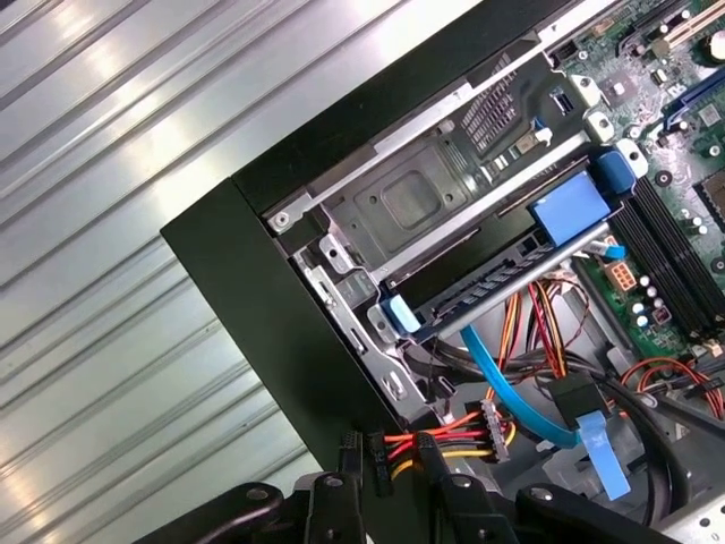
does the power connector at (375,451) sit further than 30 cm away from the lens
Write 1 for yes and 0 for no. 0
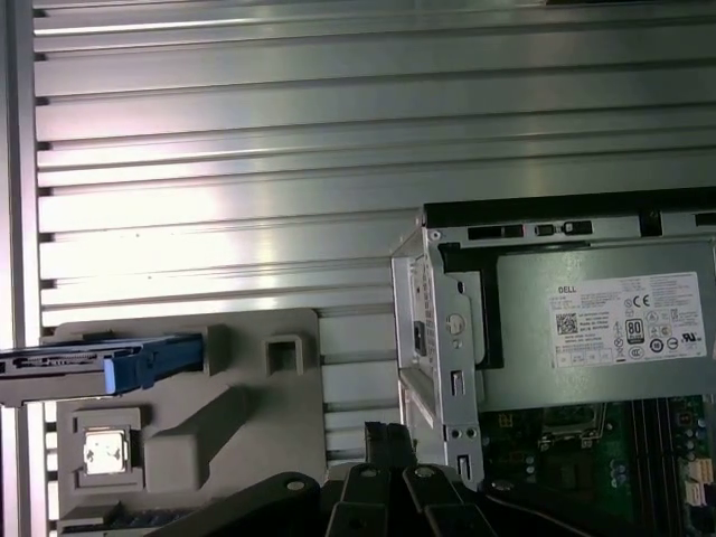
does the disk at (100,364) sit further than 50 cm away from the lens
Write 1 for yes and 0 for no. 0
